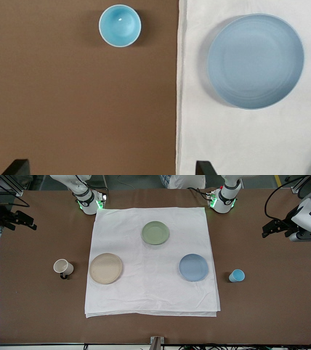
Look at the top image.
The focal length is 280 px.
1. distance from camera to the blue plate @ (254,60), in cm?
58.8 cm.
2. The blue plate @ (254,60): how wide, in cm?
20.2 cm.
